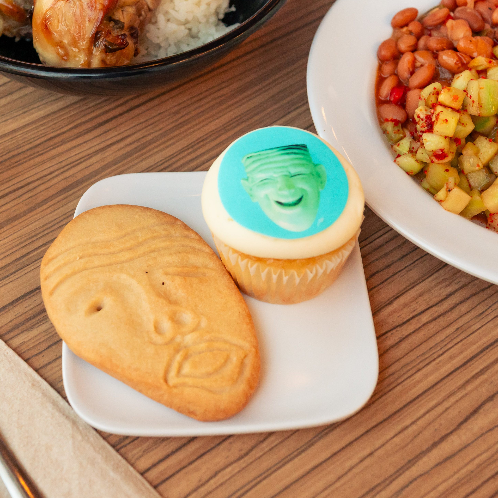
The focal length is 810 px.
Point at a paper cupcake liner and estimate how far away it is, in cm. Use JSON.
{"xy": [284, 272], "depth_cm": 36.0}
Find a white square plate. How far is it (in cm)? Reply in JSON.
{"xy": [287, 341], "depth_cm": 37.1}
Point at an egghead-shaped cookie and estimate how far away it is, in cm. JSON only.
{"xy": [152, 308], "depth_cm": 36.1}
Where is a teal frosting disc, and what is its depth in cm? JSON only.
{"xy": [282, 182], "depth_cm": 35.8}
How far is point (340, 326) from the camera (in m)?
0.375
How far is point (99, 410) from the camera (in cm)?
34.2
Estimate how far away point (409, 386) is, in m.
0.372
